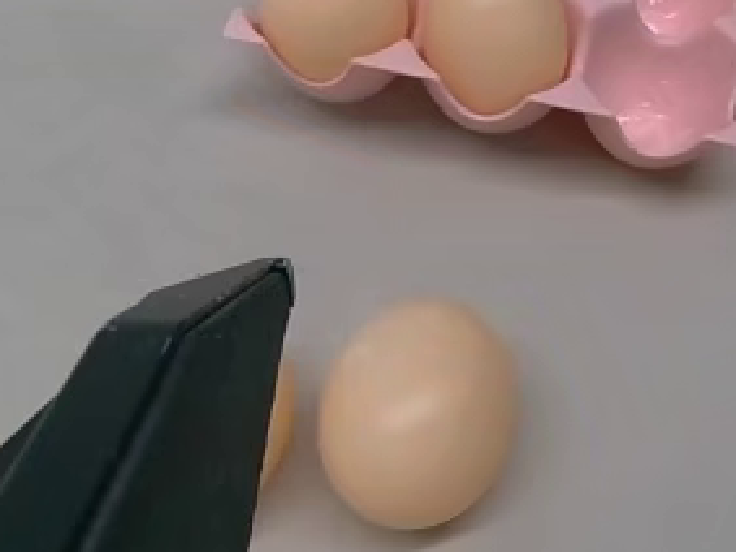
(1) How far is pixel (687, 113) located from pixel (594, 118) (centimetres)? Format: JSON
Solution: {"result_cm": 3.3}
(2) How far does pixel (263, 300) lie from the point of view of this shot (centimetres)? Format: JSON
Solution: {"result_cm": 9.9}
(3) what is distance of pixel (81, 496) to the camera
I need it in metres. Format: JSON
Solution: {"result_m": 0.067}
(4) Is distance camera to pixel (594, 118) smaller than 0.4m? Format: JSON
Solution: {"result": true}
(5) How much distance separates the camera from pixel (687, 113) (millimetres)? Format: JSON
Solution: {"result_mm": 260}
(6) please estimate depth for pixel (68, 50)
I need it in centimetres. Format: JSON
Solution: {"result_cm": 28.9}
